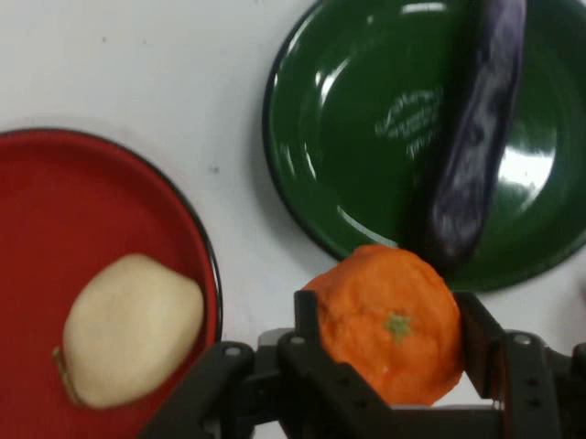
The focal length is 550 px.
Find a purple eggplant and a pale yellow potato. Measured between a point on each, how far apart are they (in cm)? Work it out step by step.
Purple eggplant: pixel (472, 137), depth ≈ 32.2 cm
Pale yellow potato: pixel (128, 329), depth ≈ 29.4 cm
Difference across the image ≈ 21.8 cm
Depth difference = 32.2 - 29.4 = 2.8 cm
Straight-line distance = √(difference across the image² + depth difference²) = √(21.8² + 2.8²) = 22.0 cm
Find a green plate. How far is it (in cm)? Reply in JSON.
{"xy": [366, 137], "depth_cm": 36.4}
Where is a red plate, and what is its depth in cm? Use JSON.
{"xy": [56, 229], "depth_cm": 37.1}
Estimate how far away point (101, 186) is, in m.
0.367
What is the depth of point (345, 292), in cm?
16.4
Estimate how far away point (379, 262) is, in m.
0.172
